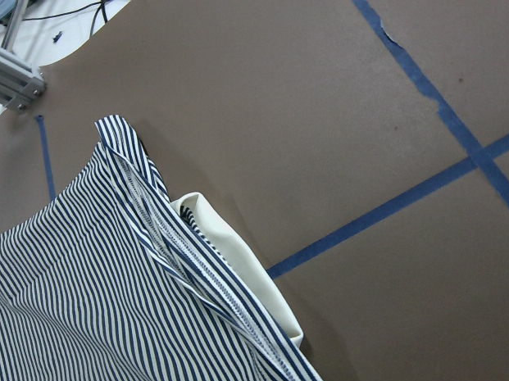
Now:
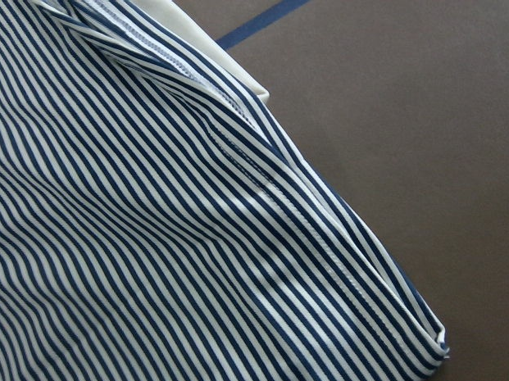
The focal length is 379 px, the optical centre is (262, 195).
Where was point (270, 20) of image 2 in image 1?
[311, 255]
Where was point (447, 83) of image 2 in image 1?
[464, 338]
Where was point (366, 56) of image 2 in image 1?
[390, 300]
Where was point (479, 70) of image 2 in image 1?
[496, 331]
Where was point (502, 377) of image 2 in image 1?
out of view
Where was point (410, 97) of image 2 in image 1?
[428, 346]
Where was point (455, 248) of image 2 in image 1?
out of view
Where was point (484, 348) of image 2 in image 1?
out of view
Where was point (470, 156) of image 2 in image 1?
out of view
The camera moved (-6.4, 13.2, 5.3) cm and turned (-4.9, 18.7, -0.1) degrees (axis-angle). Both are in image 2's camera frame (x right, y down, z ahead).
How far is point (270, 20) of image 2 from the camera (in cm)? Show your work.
In image 1: (311, 255)
Lens distortion: small
Without the rotation = (311, 255) rotated by (4.9, -18.7, 0.1) degrees = (186, 222)
Shift in y = 222 − 20 = 202 px
Pixels from centre = 222 − 195 = 27 px
Depth = (focal length × move down − pixels from centre × move ahead) / shift = (379 × 13.2 − 27 × 5.3) / 202 = (5002.8 − 143.1) / 202 = 4859.7 / 202 = 24.1 cm
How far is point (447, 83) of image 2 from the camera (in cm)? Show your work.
In image 1: (464, 338)
Lens distortion: small
Without the rotation = (464, 338) rotated by (4.9, -18.7, 0.1) degrees = (321, 289)
Shift in y = 289 − 83 = 206 px
Pixels from centre = 289 − 195 = 94 px
Depth = (focal length × move down − pixels from centre × move ahead) / shift = (379 × 13.2 − 94 × 5.3) / 206 = (5002.8 − 498.2) / 206 = 4504.6 / 206 = 21.9 cm
